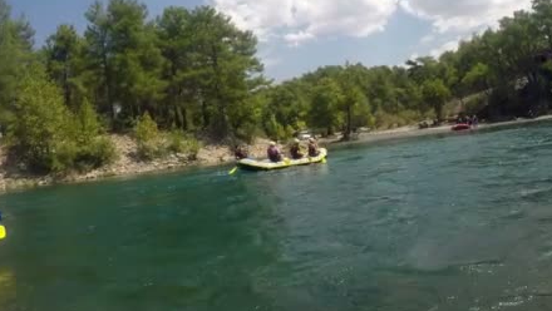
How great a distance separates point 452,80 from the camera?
7273cm

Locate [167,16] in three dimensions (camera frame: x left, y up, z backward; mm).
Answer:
(10157, 13012, -47733)

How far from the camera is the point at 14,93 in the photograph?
127 feet

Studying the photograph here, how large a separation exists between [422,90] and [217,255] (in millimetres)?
61680

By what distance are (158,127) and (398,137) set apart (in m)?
23.5

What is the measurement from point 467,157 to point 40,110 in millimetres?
28649

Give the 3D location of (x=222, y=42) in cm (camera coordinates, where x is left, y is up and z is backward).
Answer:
(484, 1034, -4619)

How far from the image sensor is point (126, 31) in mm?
43919

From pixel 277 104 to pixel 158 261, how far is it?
69.4m

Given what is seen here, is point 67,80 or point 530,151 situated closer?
point 530,151

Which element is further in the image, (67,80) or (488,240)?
(67,80)

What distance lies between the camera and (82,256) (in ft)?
38.3

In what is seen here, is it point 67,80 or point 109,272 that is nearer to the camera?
point 109,272

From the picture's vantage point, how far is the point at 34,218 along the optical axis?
18.6 m

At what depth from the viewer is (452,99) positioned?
76810 millimetres

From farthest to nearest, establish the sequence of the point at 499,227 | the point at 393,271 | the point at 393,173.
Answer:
the point at 393,173 → the point at 499,227 → the point at 393,271

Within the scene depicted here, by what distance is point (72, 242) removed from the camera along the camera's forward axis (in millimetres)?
13447

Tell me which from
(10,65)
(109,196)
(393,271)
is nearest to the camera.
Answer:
(393,271)

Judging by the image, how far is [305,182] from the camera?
20.5 metres

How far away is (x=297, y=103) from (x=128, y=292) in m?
68.3

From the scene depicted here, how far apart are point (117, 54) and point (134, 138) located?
7294mm

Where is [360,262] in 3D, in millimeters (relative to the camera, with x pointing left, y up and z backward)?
(-1439, -1817, -8627)

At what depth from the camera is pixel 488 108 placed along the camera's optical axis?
64236 millimetres
